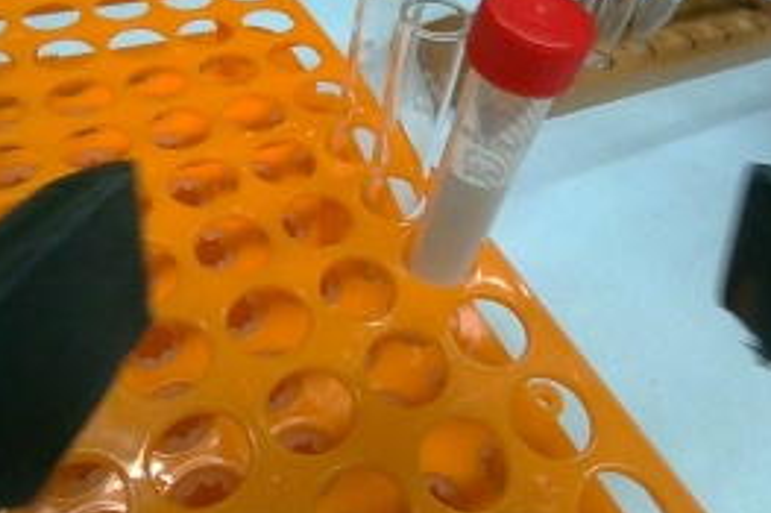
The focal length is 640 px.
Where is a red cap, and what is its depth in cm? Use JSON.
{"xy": [532, 30], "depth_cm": 10.4}
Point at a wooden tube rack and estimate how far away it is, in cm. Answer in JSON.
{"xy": [734, 27], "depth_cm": 35.0}
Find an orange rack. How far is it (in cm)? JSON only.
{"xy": [335, 391], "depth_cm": 13.4}
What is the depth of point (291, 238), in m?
0.157
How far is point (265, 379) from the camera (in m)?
0.130
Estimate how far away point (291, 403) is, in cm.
13.3
